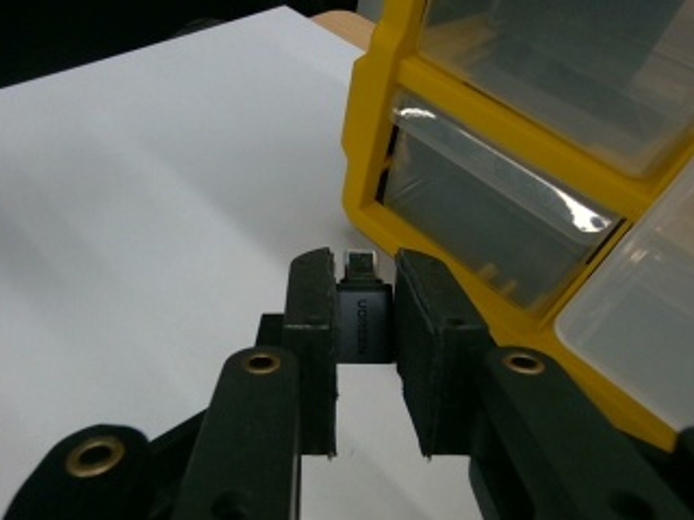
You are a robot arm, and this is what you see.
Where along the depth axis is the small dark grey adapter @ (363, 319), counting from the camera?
The small dark grey adapter @ (363, 319) lies at roughly 8.5 cm from the camera.

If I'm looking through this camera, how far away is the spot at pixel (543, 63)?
The spot at pixel (543, 63) has a depth from the camera of 18.3 cm.

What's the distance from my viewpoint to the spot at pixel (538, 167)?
The distance between the lens and the spot at pixel (538, 167) is 19.8 cm.

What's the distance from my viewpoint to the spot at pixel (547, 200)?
The spot at pixel (547, 200) appears at a camera distance of 19.9 cm.

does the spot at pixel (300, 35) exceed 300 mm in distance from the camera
yes

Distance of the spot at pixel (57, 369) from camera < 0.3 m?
yes

